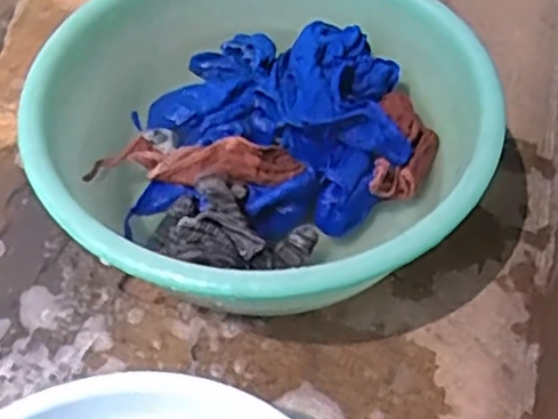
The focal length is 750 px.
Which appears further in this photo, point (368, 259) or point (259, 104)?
point (259, 104)

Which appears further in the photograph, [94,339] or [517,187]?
[517,187]

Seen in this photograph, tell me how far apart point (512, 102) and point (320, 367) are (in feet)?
1.133

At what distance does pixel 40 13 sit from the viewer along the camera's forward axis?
0.804m

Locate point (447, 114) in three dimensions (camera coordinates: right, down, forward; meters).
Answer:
(0.143, -0.080, 0.629)

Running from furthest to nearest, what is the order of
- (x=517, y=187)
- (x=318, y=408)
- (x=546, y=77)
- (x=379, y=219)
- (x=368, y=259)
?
(x=546, y=77)
(x=517, y=187)
(x=379, y=219)
(x=318, y=408)
(x=368, y=259)

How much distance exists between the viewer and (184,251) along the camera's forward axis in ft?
1.855

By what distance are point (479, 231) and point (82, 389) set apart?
1.165ft

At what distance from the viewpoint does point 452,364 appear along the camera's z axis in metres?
0.572

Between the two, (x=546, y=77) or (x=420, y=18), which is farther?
(x=546, y=77)

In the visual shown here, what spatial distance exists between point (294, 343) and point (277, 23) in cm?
30.3

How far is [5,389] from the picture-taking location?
56.7cm

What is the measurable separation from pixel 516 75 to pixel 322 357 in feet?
1.214

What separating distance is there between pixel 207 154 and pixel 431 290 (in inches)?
8.29

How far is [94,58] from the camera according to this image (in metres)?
0.630

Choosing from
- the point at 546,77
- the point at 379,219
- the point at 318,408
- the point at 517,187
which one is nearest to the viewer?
the point at 318,408

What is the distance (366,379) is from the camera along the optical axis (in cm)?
56.6

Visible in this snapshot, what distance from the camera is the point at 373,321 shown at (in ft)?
1.932

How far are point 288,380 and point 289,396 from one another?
0.012 m

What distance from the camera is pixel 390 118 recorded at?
62.4cm

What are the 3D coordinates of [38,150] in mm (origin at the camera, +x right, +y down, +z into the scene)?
(-166, -41, 532)

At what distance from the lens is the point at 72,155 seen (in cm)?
60.4

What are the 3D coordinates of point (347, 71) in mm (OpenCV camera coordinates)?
(57, -115, 626)
